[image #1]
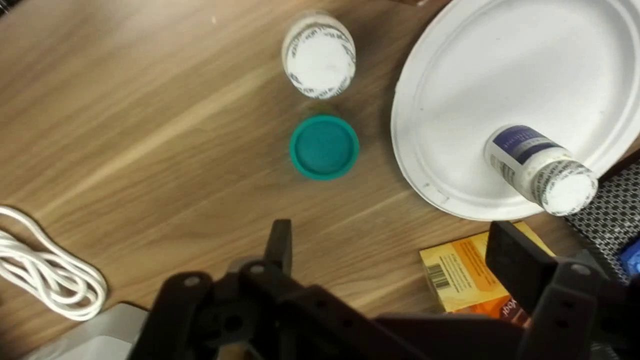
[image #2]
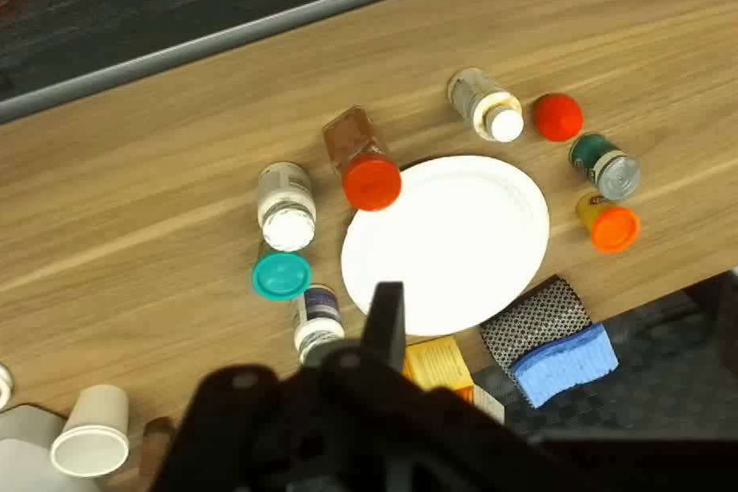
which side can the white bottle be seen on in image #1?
Right

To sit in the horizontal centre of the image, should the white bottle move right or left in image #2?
Left

